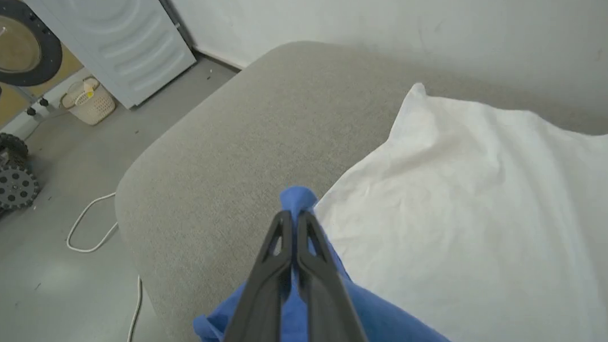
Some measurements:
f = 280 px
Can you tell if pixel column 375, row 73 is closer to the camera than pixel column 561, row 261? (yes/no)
no
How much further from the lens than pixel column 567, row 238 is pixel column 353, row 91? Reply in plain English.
19.0 cm, approximately.
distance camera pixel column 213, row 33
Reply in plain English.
Depth: 121.0 cm.
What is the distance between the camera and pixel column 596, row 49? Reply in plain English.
33.8 cm.
